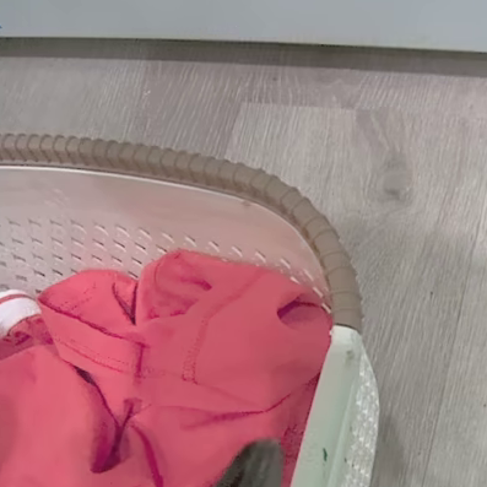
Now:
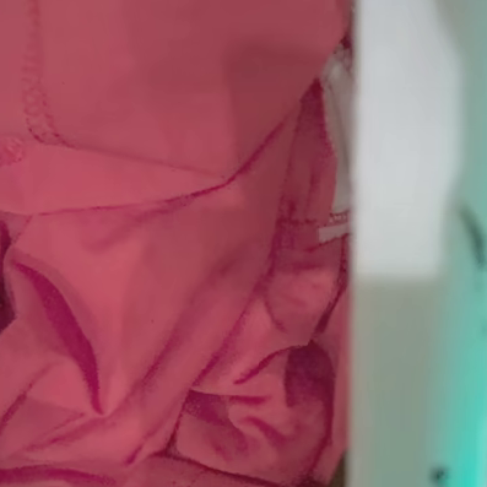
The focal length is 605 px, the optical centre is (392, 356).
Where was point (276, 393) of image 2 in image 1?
out of view
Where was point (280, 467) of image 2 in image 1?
out of view
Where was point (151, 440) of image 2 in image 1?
out of view
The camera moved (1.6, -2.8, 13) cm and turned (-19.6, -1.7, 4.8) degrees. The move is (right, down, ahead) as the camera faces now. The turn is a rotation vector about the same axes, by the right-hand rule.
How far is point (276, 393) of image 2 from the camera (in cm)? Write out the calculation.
Match in image 1: out of view, so can't triangulate
Depth ≈ 20.4 cm
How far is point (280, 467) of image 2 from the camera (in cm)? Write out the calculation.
Match in image 1: out of view, so can't triangulate
Depth ≈ 20.7 cm
